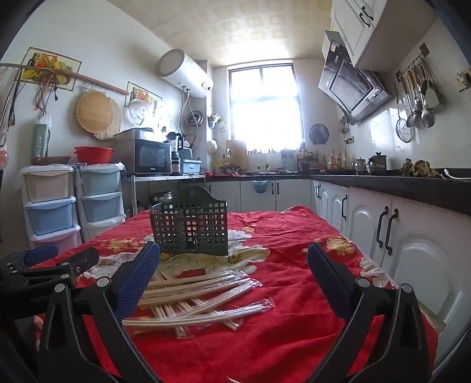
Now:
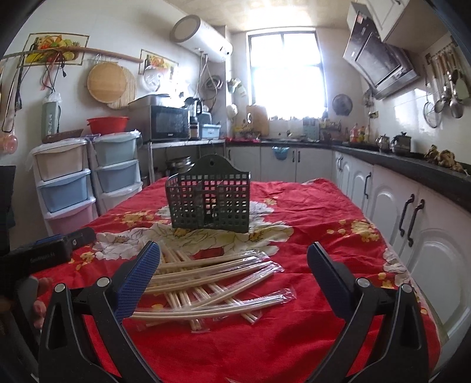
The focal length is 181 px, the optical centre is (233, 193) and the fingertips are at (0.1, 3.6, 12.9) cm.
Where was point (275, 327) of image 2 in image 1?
[256, 331]
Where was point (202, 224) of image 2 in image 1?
[185, 249]
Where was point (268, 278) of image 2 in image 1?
[247, 292]
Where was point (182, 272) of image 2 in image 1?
[167, 288]
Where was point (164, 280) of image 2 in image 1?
[150, 295]
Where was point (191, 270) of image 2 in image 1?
[175, 287]
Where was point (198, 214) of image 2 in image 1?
[180, 240]
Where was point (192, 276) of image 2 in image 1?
[176, 292]
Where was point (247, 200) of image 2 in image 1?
[225, 225]
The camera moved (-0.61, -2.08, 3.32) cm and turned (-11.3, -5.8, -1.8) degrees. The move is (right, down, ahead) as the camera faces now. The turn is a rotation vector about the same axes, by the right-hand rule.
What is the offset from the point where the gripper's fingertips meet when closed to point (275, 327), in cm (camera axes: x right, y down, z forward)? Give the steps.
Match in image 1: (256, 331)
Lens distortion: large, but it has little effect on this depth
Without the rotation = (256, 331) rotated by (11.3, 5.8, 1.8) degrees = (268, 284)
Shift in y = 284 - 327 = -43 px
Pixels from centre = 284 - 193 = 91 px
Depth = (focal length · move down - pixels from centre · move ahead) / shift = (181 · (-2.08) - 91 · 3.32) / (-43) = (-376.48 - 302.12) / (-43) = -678.6 / (-43) = 15.8 cm
Right of the camera ≈ 4.7 cm
Down from the camera ≈ 14.9 cm
From the fingertips = (right, down, depth) - fingertips = (4.7, 14.9, 15.8) - (0.1, 3.6, 12.9) = (4.6, 11.3, 2.9) cm
Between the fingers? no
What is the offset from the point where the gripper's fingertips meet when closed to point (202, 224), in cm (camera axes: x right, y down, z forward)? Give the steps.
Match in image 1: (185, 249)
Lens distortion: too large to triangulate
Depth by eye ≈ 37.8 cm
Right of the camera = (x - centre x) · depth / focal length = (202 - 233) · 37.8 / 181 = -6.5 cm
Down from the camera = (y - centre y) · depth / focal length = (224 - 193) · 37.8 / 181 = 6.5 cm
From the fingertips = (right, down, depth) - fingertips = (-6.5, 6.5, 37.8) - (0.1, 3.6, 12.9) = (-6.6, 2.9, 24.9) cm
Between the fingers? no
